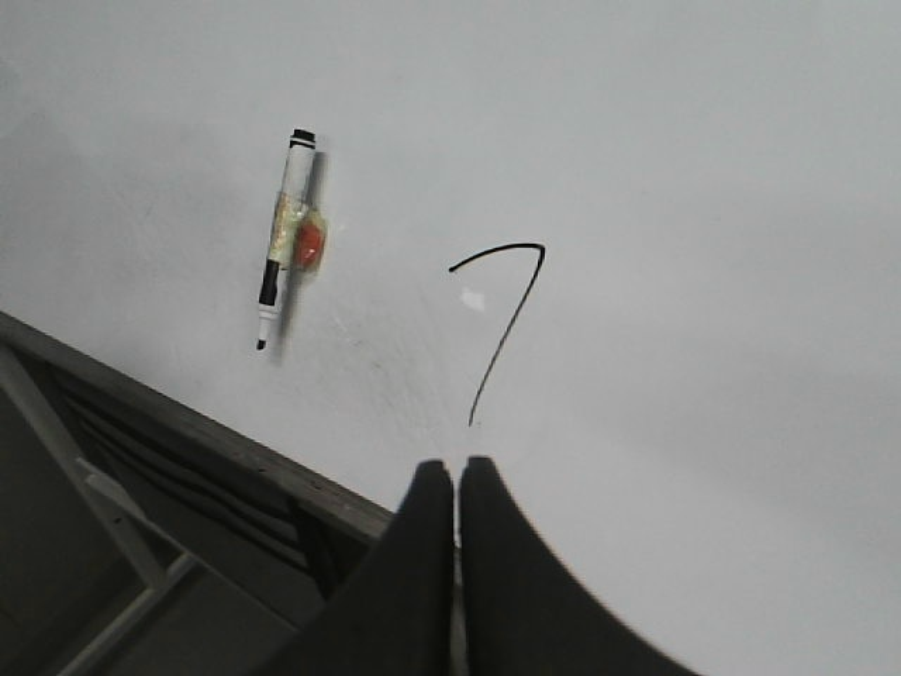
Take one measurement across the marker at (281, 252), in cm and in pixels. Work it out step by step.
Actual size ≈ 13.8 cm
Edges: (261, 350), (307, 131)
Apparent size = √((307 − 261)² + (350 − 131)²) = 224 px
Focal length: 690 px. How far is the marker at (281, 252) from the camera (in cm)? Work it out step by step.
Depth = focal length × actual size / apparent size = 690 × 13.8 / 224 = 42.5 cm
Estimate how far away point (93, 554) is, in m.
1.256
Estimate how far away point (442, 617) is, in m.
0.072
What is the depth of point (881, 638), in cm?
27.4
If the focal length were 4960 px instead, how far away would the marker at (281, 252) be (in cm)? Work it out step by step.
Depth = focal length × actual size / apparent size = 4960 × 13.8 / 224 = 305.6 cm
